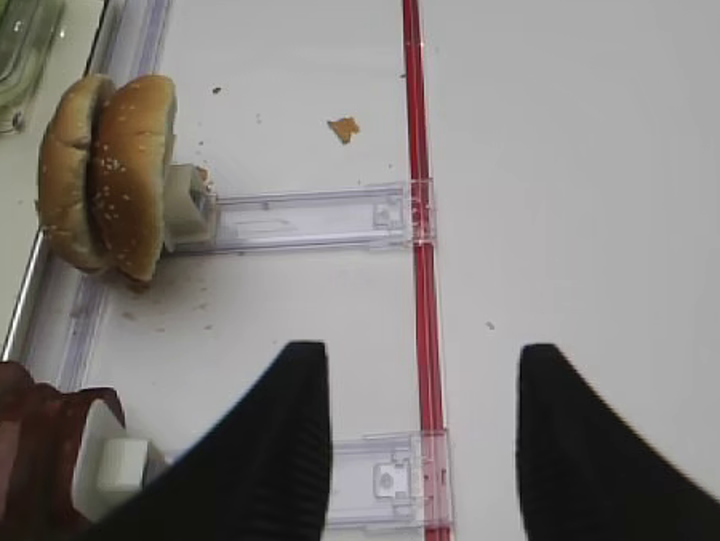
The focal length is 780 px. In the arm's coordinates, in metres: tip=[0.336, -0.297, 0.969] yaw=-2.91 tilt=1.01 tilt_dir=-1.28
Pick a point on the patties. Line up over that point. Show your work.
Patties: at (7, 460)
Going straight down, the gripper lands: below the image
Offset right in the image ≈ -0.156 m
Offset up in the image ≈ 0.040 m
Image right, in the arm's axes = (cos(yaw), sin(yaw)) = (cos(-2.91), sin(-2.91)) = (-0.973, -0.230)
Image up, in the arm's axes = (-sin(yaw), cos(yaw)) = (0.230, -0.973)
Move = offset right * image right + offset up * image up = -0.156 * (-0.973, -0.230) + 0.040 * (0.230, -0.973) = (0.161, -0.003) m
New position = tip + move = (0.336, -0.297) + (0.161, -0.003) = (0.497, -0.300) m
Length of the move = sqrt(0.161^2 + (-0.003)^2) = 0.161 m
Lined up to begin with (within 0.02 m)? 0.161 >= 0.02, so no
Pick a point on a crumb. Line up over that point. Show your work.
Crumb: at (344, 125)
Going straight down, the gripper lands: below the image
Offset right in the image ≈ -0.063 m
Offset up in the image ≈ 0.246 m
Image right, in the arm's axes = (cos(yaw), sin(yaw)) = (cos(-2.91), sin(-2.91)) = (-0.973, -0.230)
Image up, in the arm's axes = (-sin(yaw), cos(yaw)) = (0.230, -0.973)
Move = offset right * image right + offset up * image up = -0.063 * (-0.973, -0.230) + 0.246 * (0.230, -0.973) = (0.118, -0.225) m
New position = tip + move = (0.336, -0.297) + (0.118, -0.225) = (0.454, -0.522) m
Length of the move = sqrt(0.118^2 + (-0.225)^2) = 0.254 m
Lined up to begin with (within 0.02 m)? 0.254 >= 0.02, so no
